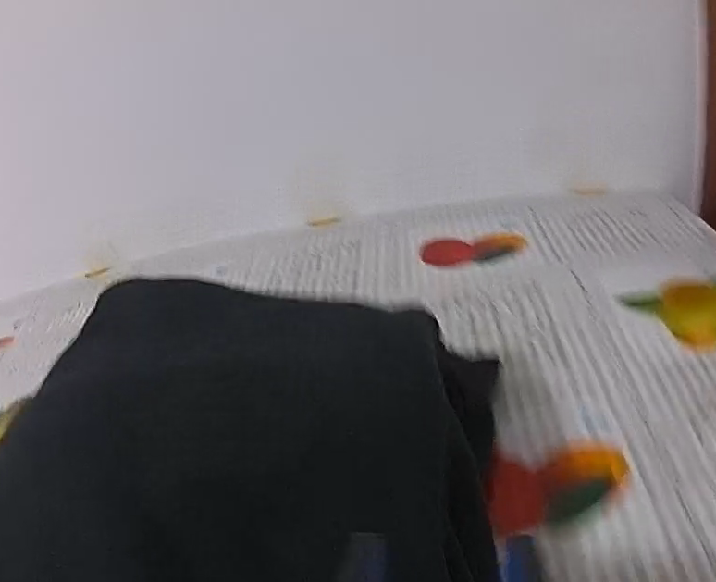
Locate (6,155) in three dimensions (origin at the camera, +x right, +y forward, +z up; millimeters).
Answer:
(-390, 537, 167)

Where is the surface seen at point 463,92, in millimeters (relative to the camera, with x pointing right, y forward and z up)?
(87, 482, 179)

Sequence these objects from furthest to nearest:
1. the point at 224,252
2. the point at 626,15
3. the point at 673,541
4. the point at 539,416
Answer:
the point at 224,252
the point at 626,15
the point at 539,416
the point at 673,541

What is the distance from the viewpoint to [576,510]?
8.65 inches

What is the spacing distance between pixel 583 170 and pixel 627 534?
383 mm

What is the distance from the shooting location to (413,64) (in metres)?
0.474

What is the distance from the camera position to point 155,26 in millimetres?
469

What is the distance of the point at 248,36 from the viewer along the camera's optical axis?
47.1cm

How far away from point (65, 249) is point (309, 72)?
323mm

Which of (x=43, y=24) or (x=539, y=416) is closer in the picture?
(x=539, y=416)

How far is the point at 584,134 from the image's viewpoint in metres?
0.487

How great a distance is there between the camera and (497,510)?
0.230 metres

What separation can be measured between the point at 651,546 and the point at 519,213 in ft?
1.126

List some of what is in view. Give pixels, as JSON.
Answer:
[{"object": "garment", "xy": [229, 498]}]

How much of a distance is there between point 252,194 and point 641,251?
13.76 inches

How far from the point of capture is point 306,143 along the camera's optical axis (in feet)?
1.688

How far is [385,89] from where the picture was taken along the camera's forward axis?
487mm

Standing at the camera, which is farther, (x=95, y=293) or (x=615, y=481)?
(x=95, y=293)
